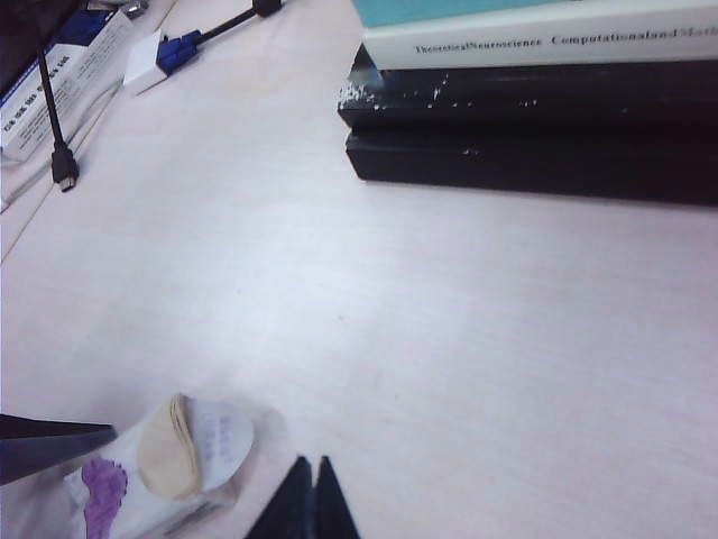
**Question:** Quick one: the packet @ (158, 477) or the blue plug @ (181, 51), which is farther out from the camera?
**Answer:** The blue plug.

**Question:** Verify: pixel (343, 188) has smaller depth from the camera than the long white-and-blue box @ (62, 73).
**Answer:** Yes.

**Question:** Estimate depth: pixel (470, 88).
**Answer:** Roughly 23.2 centimeters.

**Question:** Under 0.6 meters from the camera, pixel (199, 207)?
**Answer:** Yes.

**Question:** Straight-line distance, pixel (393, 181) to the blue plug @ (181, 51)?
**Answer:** Roughly 28.5 centimeters.

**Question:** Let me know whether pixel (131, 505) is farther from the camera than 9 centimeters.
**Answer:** Yes.

